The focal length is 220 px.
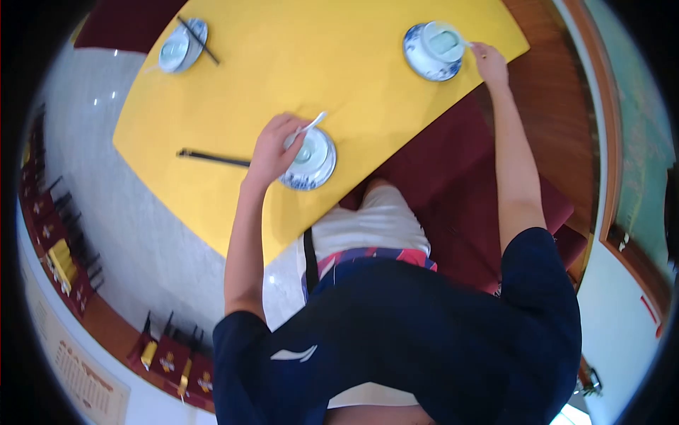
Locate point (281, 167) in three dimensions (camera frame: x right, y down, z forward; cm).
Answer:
(-11.9, -8.5, 35.3)

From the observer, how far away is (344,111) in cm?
47.2

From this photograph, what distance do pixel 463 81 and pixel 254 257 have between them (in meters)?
0.67

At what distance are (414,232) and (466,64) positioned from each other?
1.719ft

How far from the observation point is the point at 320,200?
58.3cm

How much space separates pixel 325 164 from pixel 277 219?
8.50 inches

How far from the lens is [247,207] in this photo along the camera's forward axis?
13.68 inches

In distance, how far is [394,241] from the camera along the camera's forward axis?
569 millimetres

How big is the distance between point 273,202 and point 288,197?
4.6 cm

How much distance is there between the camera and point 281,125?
0.33 m

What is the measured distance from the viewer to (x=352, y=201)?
845 mm

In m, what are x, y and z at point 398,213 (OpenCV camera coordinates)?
(0.147, -0.013, 0.666)

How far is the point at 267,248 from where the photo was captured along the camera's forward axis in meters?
0.66

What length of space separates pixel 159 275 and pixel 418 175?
2303 mm

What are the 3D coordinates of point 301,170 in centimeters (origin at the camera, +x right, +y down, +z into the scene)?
(-12.4, -11.8, 52.5)

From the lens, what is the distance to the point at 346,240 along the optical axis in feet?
1.87

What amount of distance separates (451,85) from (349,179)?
384 millimetres

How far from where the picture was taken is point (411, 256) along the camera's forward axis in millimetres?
504
